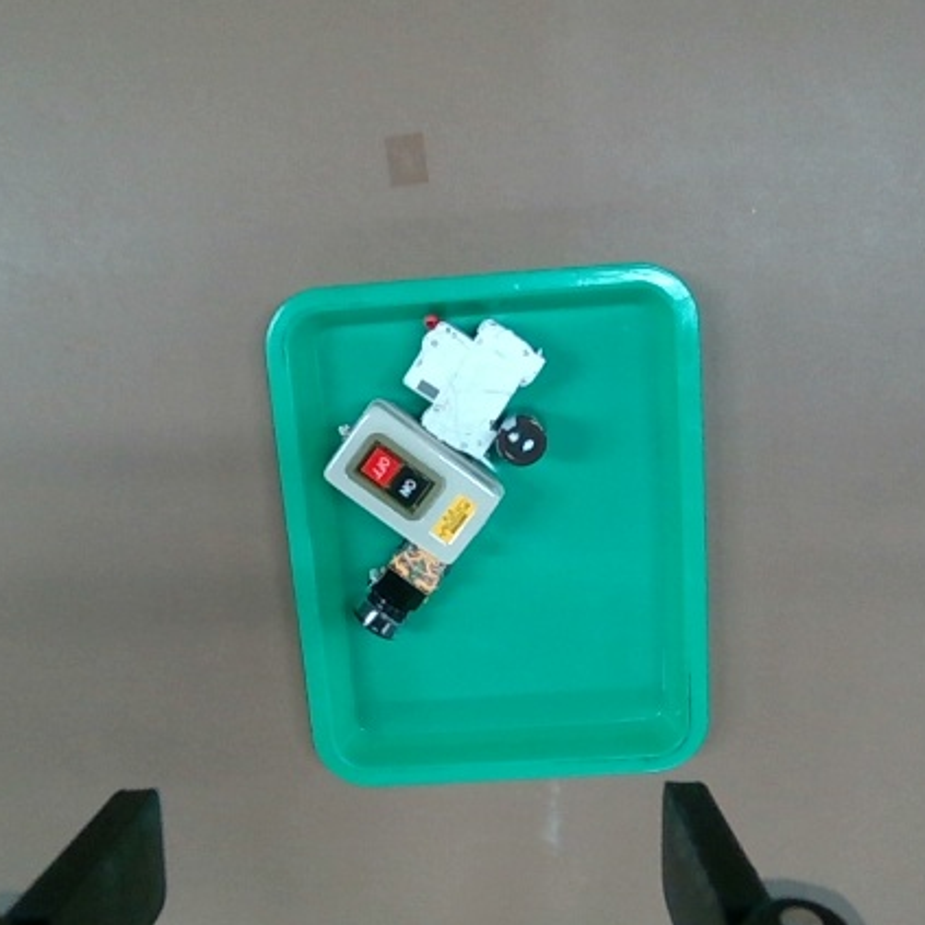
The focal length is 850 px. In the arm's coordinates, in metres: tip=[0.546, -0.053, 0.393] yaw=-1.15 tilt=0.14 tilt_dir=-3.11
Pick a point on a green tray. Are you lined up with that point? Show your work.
Green tray: at (554, 659)
Going straight down, the gripper lands at: (484, 455)
Error right in the picture ≈ 0.044 m
Error up in the picture ≈ -0.149 m
Picture right, in the arm's axes = (cos(yaw), sin(yaw)) = (cos(-1.15), sin(-1.15)) = (0.408, -0.913)
Picture up, in the arm's axes = (-sin(yaw), cos(yaw)) = (0.913, 0.408)
Move = error right × picture right + error up × picture up = 0.044 × (0.408, -0.913) + (-0.149) × (0.913, 0.408) = (-0.118, -0.101) m
Target = tip + move = (0.546, -0.053) + (-0.118, -0.101) = (0.428, -0.154) m
Length of the move = √((-0.118)² + (-0.101)²) = 0.155 m
Lined up (within 0.02 m)? 0.155 ≥ 0.02, so no
